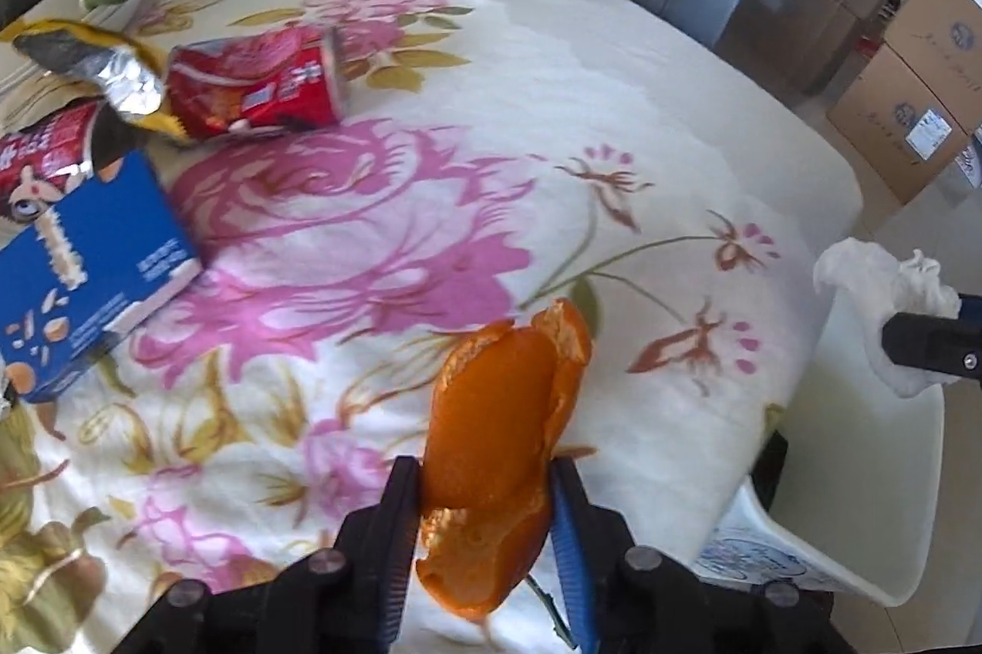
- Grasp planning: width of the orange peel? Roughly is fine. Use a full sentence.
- A gripper closing on the orange peel needs an opening of about 3 centimetres.
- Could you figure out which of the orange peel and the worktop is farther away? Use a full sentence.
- Looking at the orange peel and the worktop, the one further back is the worktop.
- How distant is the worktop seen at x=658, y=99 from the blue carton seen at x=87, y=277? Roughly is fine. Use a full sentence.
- The actual distance between the blue carton and the worktop is close to 30 centimetres.
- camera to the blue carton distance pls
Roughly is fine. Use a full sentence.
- Along the camera's viewing axis, the blue carton is 12 centimetres out.
